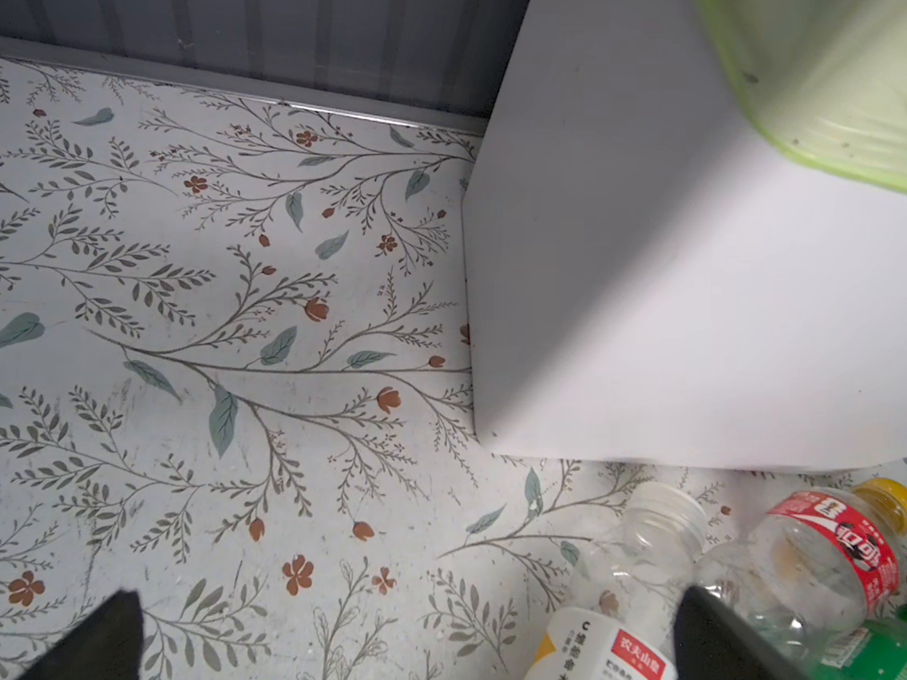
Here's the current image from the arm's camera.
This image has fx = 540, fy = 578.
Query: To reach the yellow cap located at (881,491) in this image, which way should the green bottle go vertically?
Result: up
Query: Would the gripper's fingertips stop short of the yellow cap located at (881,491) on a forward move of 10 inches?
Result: no
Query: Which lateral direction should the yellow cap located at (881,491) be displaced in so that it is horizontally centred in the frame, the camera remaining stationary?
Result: left
